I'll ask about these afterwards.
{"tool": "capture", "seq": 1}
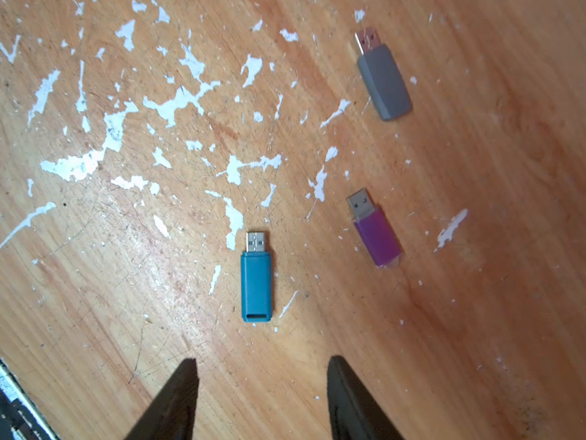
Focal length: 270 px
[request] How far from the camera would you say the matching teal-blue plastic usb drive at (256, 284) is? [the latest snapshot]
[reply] I'd say 17.2 centimetres.
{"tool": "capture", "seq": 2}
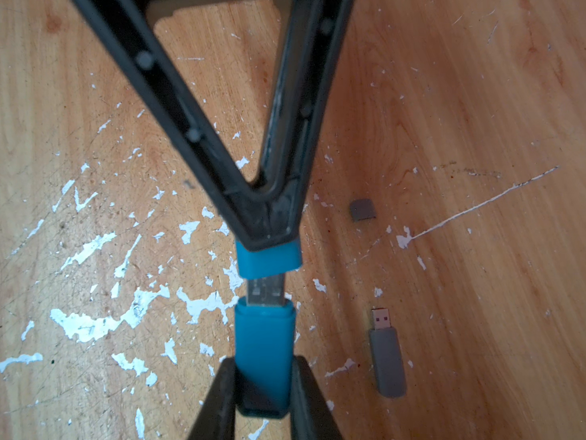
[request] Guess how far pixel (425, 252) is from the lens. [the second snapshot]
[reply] That's 22.7 centimetres.
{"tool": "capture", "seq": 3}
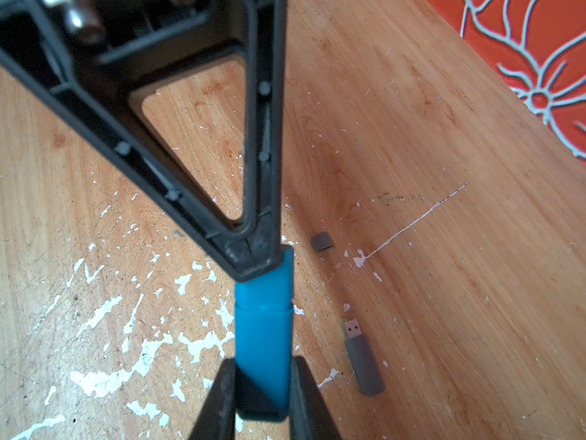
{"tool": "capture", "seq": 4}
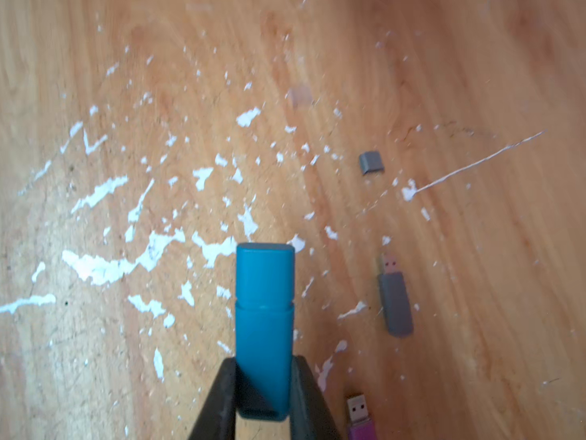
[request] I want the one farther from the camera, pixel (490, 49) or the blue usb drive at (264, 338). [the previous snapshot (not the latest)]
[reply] My answer is pixel (490, 49).
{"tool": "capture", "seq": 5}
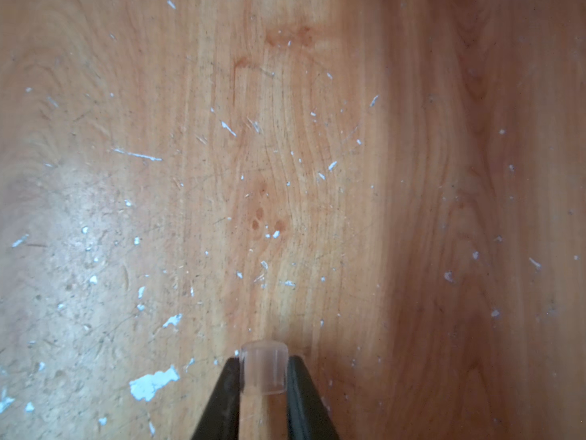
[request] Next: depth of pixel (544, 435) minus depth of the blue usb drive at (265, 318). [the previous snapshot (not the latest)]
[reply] Roughly 13.8 centimetres.
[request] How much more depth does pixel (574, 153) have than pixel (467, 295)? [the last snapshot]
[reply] Around 2.2 centimetres deeper.
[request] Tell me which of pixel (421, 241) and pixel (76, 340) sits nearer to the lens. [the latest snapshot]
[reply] Should be pixel (76, 340).
